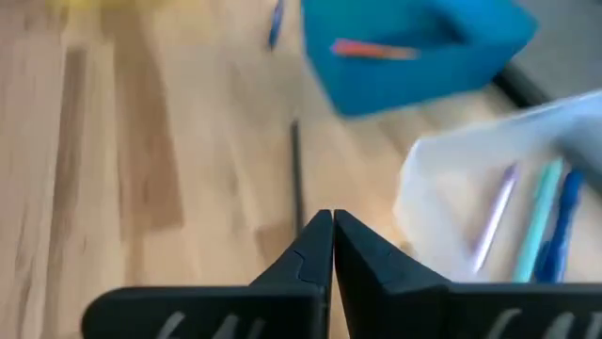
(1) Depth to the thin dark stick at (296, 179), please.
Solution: About 0.240 meters.
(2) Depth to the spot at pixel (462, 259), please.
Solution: About 0.216 meters.
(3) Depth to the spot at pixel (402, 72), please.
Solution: About 0.241 meters.
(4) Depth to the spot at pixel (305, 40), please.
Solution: About 0.302 meters.
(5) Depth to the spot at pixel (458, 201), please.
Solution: About 0.241 meters.
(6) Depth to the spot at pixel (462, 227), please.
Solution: About 0.229 meters.
